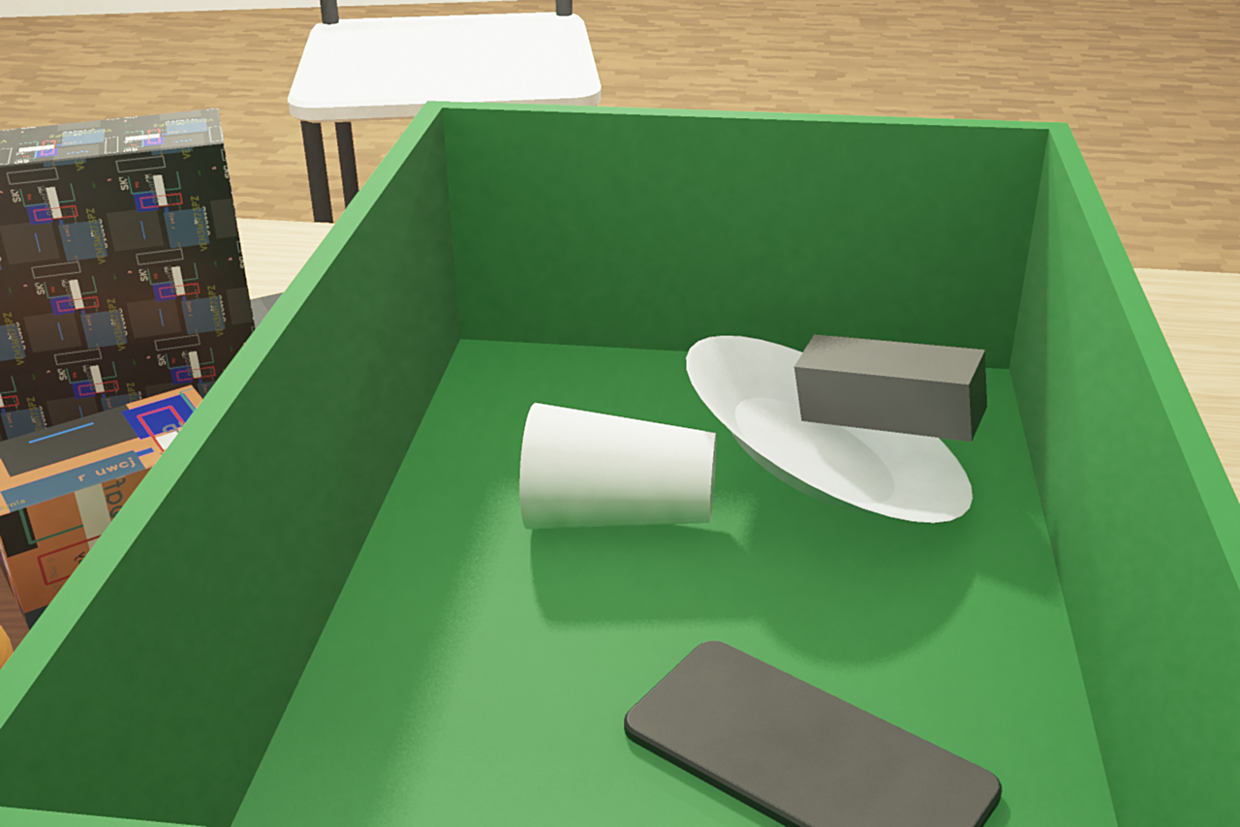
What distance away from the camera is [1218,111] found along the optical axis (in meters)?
3.15

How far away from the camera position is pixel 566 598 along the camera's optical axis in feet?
2.31

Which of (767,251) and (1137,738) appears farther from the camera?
(767,251)

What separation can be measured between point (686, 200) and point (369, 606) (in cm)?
33.8

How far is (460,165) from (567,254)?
0.297 ft

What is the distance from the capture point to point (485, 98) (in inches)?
74.01

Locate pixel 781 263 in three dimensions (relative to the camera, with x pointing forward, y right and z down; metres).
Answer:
(0.882, 0.105, -0.098)

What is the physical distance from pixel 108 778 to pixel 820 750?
0.30 metres

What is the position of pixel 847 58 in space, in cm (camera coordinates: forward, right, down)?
(352.2, 59.3, -92.6)

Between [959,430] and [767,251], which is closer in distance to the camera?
[959,430]

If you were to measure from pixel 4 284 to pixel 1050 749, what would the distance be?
584 mm

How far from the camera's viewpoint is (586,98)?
1896mm

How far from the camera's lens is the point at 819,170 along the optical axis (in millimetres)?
846

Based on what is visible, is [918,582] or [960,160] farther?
[960,160]

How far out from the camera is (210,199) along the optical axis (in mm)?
739

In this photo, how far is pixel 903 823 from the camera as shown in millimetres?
564

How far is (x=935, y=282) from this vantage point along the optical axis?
0.88 m
